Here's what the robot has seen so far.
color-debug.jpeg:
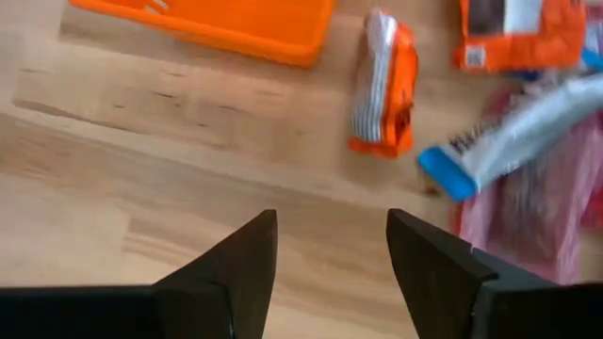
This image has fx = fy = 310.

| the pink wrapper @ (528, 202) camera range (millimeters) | 150 |
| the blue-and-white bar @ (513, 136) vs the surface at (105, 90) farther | surface at (105, 90) |
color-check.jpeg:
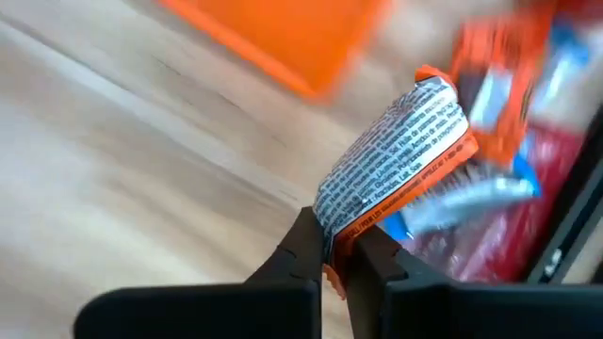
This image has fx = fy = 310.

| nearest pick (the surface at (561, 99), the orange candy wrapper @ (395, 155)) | orange candy wrapper @ (395, 155) |
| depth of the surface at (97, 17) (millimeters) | 201 |
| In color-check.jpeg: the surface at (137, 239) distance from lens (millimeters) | 204 |
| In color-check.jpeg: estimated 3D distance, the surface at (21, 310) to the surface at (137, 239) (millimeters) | 91 |
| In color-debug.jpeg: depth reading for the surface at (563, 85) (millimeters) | 133 |
